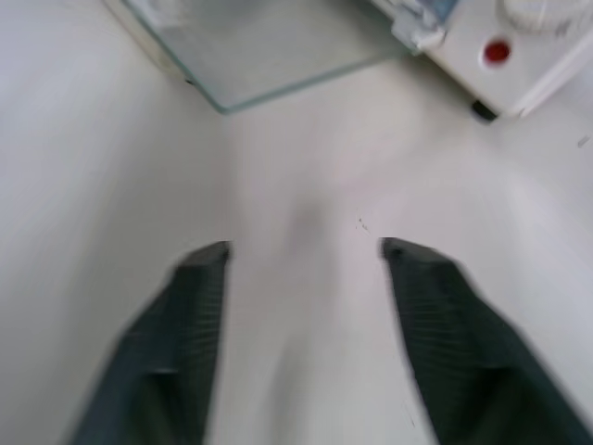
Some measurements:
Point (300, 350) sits 12 cm from the camera.
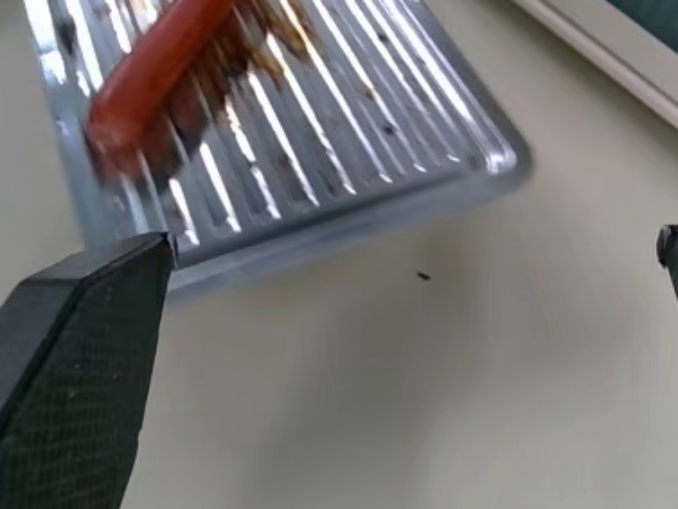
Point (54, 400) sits 7 cm from the camera.
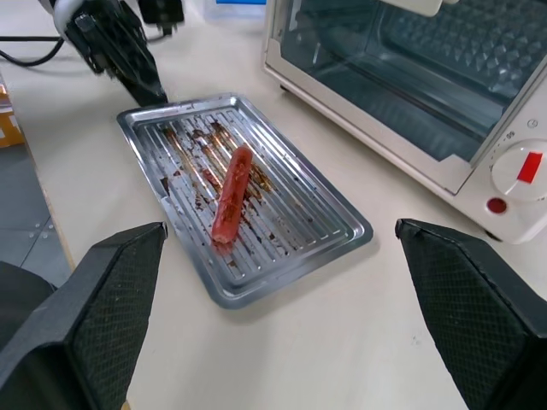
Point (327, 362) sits 20 cm from the camera.
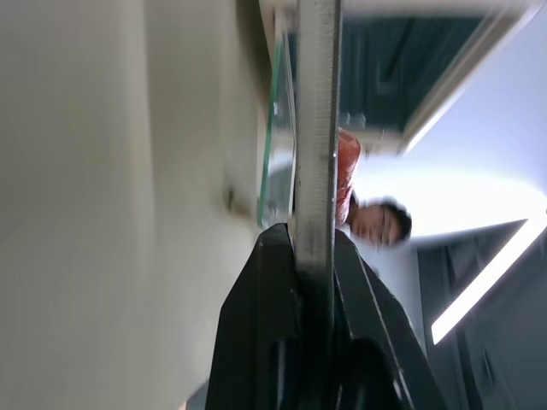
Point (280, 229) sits 8 cm from the camera.
